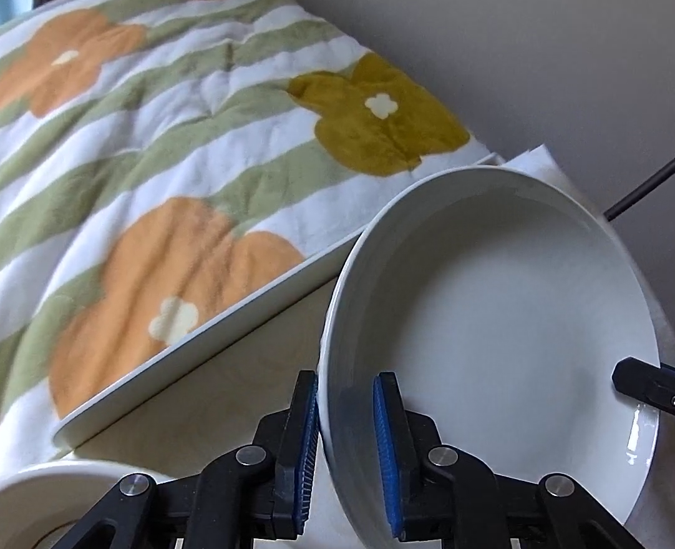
> closer one? the surface at (246, 71) / the surface at (52, 388)
Should be the surface at (52, 388).
> quick q: the surface at (425, 450) under 20 cm from the cam? Answer yes or no.
yes
> Estimate the camera's range to the surface at (258, 327). Answer in centimetres.
That's 15.6 cm.
